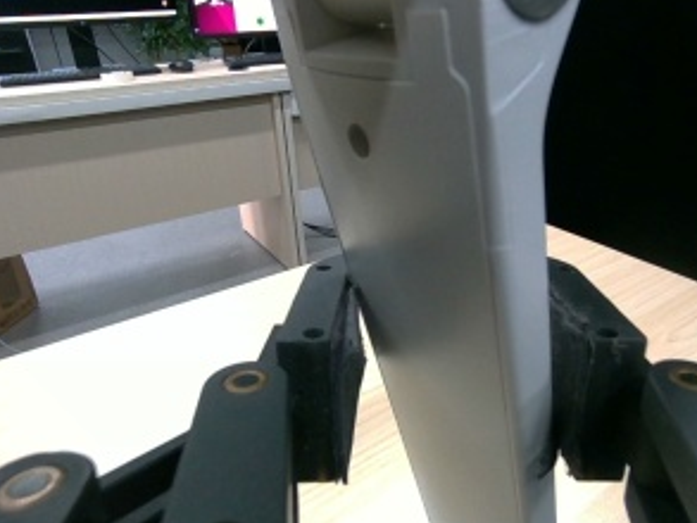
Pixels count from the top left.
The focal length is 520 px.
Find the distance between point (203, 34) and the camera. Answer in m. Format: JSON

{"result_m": 1.905}

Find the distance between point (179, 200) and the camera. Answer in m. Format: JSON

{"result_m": 1.701}

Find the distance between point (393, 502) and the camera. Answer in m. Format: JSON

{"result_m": 0.317}

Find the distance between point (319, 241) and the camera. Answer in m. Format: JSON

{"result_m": 2.240}

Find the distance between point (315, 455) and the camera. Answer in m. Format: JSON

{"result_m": 0.079}

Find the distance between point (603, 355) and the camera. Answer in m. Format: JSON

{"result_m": 0.071}

